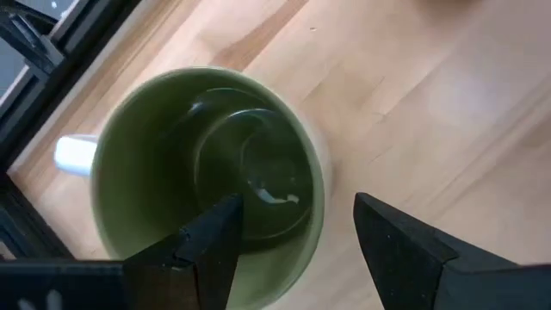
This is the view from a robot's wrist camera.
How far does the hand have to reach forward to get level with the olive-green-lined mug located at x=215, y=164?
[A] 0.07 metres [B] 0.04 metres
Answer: [A]
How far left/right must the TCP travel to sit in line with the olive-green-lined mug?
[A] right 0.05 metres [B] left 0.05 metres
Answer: [B]
